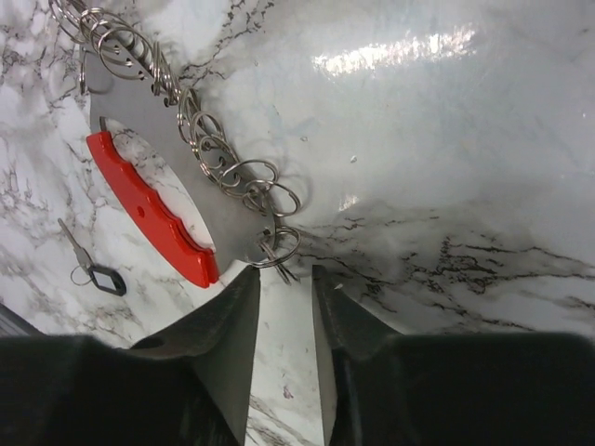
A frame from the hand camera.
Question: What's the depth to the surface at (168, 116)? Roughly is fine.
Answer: 17 centimeters from the camera.

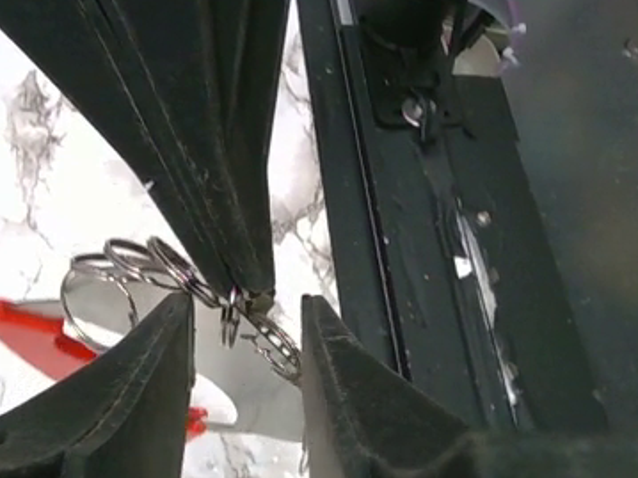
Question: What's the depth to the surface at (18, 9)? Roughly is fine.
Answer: 11 centimeters from the camera.

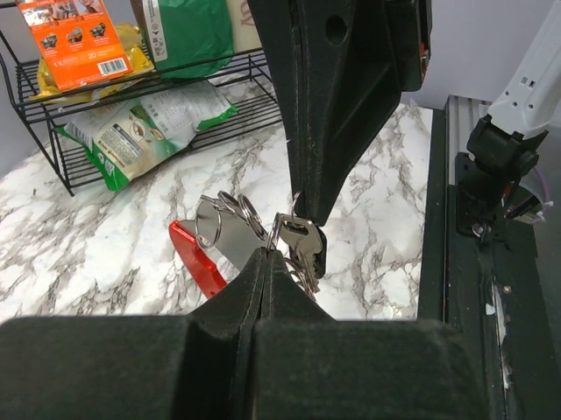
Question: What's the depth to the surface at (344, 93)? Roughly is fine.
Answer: 14 centimeters from the camera.

